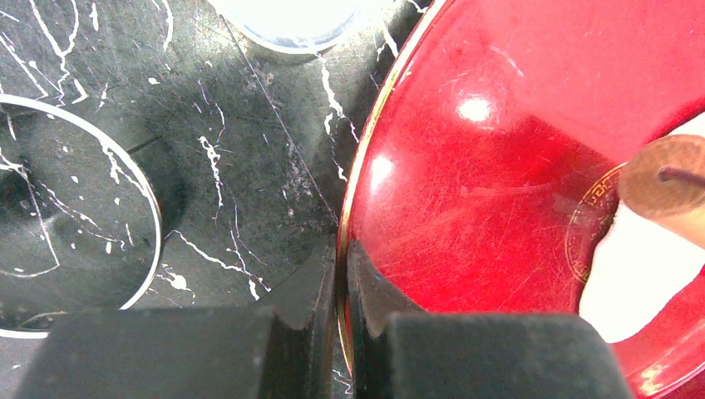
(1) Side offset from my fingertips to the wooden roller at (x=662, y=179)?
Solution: The TCP must translate sideways to align with the wooden roller at (x=662, y=179), by 10.8 cm right.
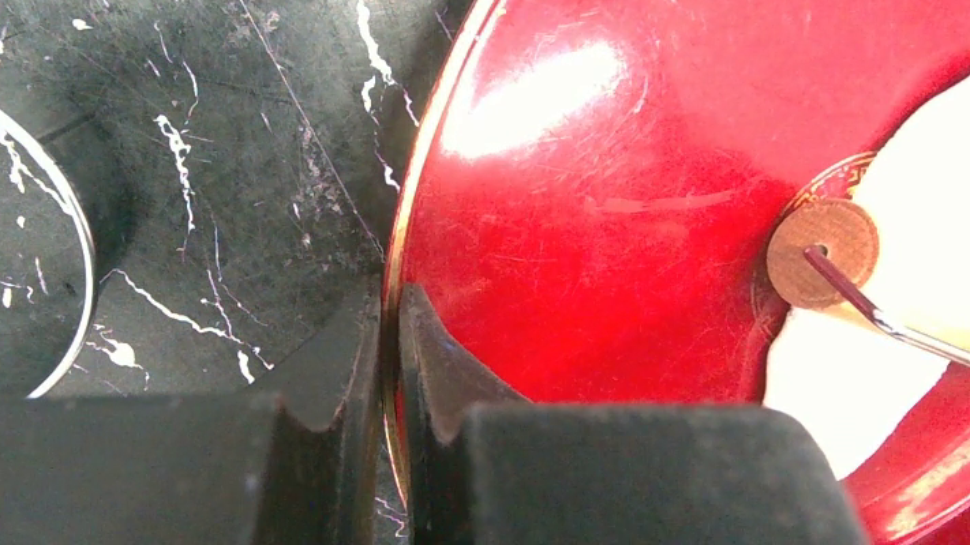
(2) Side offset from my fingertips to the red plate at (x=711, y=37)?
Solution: The TCP must translate sideways to align with the red plate at (x=711, y=37), by 8.0 cm right.
